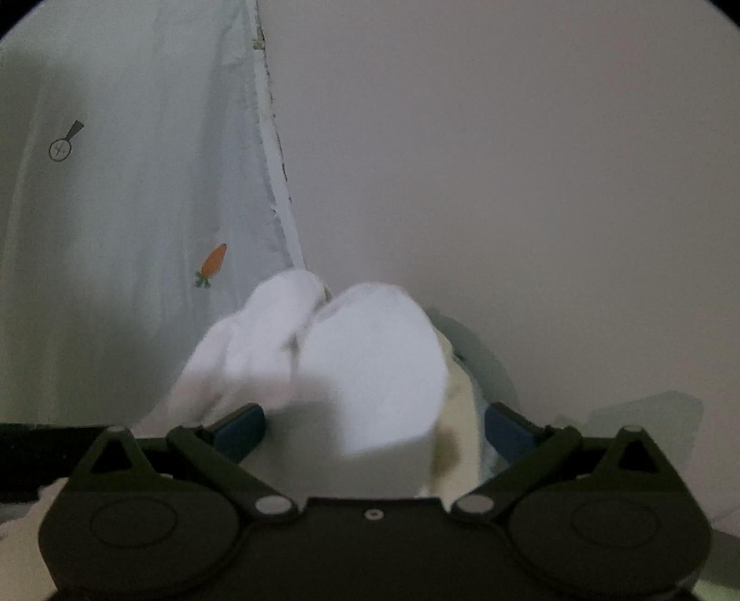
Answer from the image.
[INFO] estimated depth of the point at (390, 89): 20.5cm
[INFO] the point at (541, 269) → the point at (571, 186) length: 5.2cm
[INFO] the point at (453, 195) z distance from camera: 20.8cm
